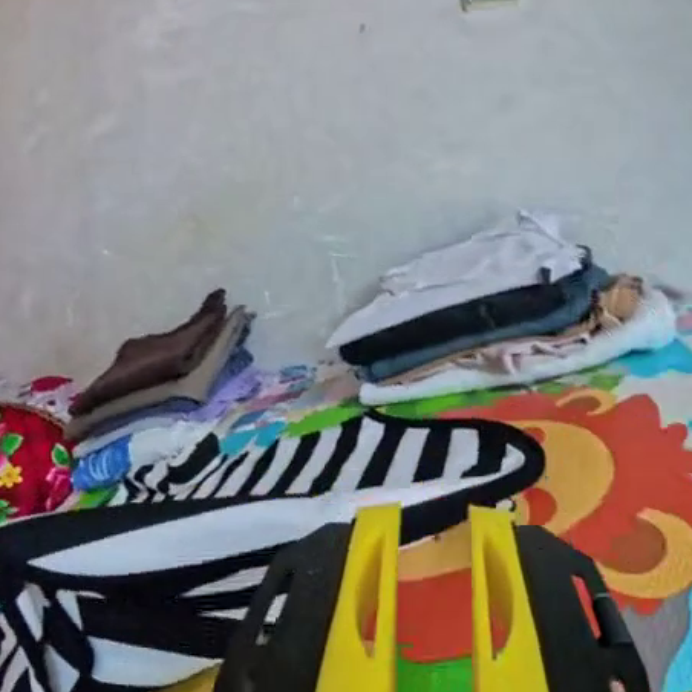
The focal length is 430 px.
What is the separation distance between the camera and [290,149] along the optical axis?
1.161m

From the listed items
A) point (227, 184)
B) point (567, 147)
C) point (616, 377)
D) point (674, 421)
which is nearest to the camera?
point (674, 421)

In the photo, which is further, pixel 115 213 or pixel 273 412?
pixel 115 213

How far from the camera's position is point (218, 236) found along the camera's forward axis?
1289 millimetres

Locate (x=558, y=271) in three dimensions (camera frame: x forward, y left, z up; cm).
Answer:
(62.1, -30.8, 13.0)

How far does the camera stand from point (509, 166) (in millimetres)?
1038

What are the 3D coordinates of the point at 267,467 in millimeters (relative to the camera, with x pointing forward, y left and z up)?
(747, 143, -205)

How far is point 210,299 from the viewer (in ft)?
4.357

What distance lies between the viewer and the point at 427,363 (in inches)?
30.74

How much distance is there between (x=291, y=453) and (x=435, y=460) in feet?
0.969

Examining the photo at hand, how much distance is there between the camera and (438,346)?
2.479 ft

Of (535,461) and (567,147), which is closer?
(535,461)

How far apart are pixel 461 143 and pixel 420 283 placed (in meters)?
0.424

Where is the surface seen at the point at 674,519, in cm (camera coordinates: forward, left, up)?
(28.7, -29.0, -13.1)

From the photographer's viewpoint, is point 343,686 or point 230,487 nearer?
point 343,686

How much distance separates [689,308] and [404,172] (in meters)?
0.739

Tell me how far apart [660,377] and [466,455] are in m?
0.327

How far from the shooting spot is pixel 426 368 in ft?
2.570

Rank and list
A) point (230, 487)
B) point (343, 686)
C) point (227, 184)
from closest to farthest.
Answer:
point (343, 686) → point (230, 487) → point (227, 184)

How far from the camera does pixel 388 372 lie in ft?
2.675

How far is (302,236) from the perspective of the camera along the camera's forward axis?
1.231 m

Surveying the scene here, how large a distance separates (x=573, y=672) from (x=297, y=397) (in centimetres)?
110.3

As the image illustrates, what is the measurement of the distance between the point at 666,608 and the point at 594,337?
505 millimetres
